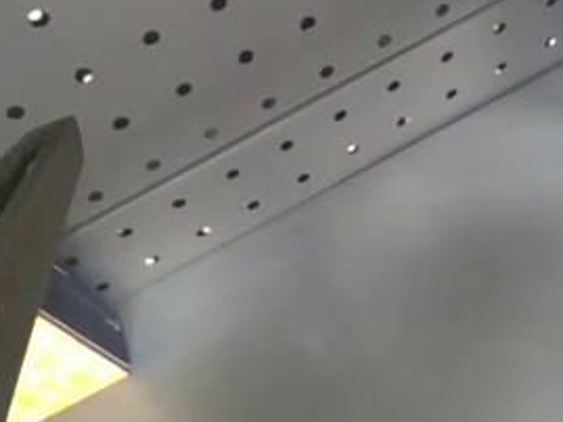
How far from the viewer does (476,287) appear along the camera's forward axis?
0.872ft

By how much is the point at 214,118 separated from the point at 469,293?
0.385 feet

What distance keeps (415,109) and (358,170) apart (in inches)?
1.43

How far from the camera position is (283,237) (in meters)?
0.300

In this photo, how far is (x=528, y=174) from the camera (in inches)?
11.26

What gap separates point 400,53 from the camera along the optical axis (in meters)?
0.266

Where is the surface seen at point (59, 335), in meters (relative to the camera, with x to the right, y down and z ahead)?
(-0.076, 0.043, 0.242)

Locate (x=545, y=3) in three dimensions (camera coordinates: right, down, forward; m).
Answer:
(0.108, -0.084, 0.276)

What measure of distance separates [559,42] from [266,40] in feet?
0.464

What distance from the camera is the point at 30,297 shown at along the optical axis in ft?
0.351

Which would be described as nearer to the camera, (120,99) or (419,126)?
(120,99)

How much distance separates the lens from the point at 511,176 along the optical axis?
287 mm

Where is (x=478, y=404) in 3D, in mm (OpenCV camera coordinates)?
(70, 68, 243)

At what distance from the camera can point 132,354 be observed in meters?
0.289

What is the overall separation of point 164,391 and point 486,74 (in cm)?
18.8

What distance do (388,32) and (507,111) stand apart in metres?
0.082

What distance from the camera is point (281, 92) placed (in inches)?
10.06

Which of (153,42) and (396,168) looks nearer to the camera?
(153,42)

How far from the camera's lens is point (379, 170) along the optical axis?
12.03 inches

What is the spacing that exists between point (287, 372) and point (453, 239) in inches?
3.34
